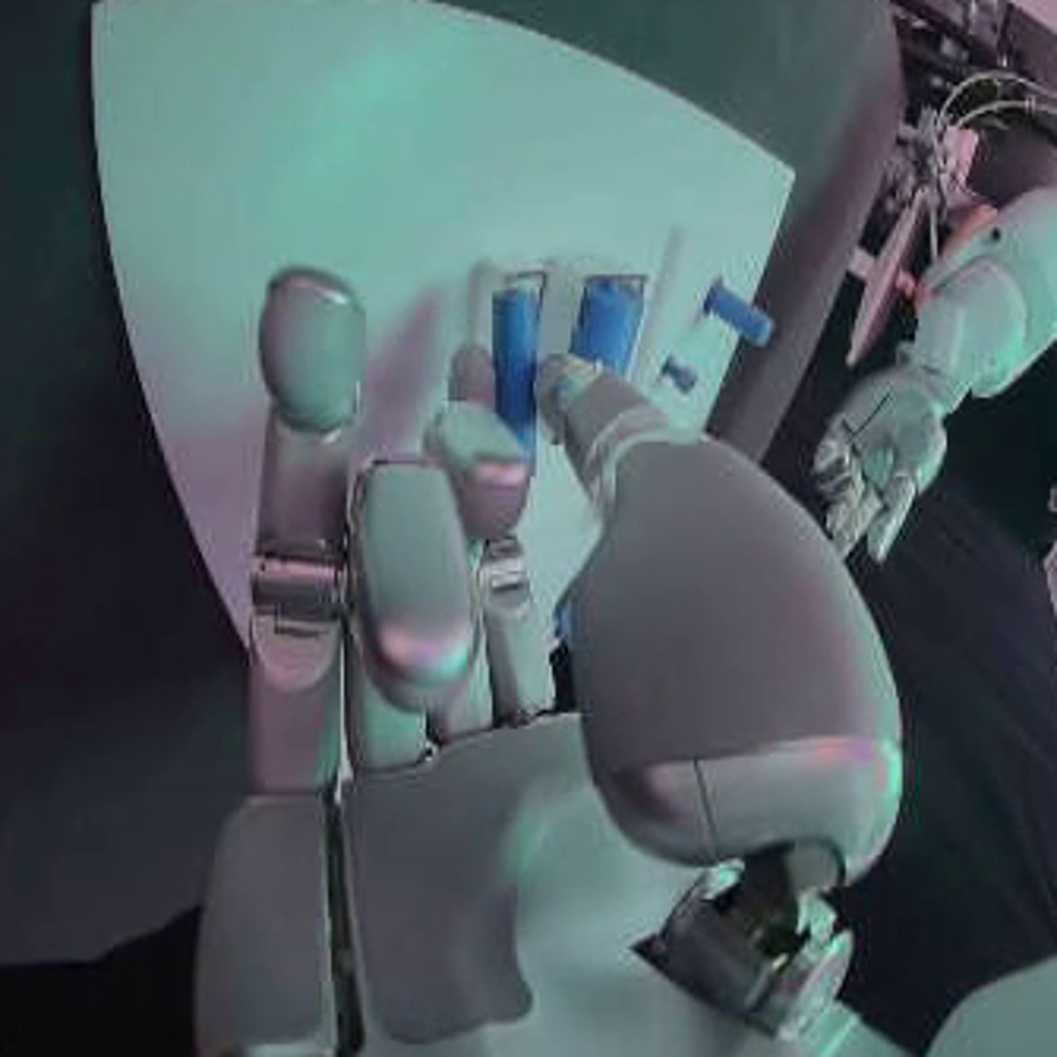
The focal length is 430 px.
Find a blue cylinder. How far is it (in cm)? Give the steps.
Position in the image: (607, 326)
Endpoints: (577, 315), (638, 331)
Size in pixels = √((638 - 577)² + (331 - 315)²) = 63 px
Physical size ≈ 2.6 cm
Depth = focal length · physical size / size in pixels = 430 · 2.6 / 63 = 17.7 cm
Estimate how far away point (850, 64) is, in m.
0.257
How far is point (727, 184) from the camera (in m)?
0.224
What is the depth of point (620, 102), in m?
0.148
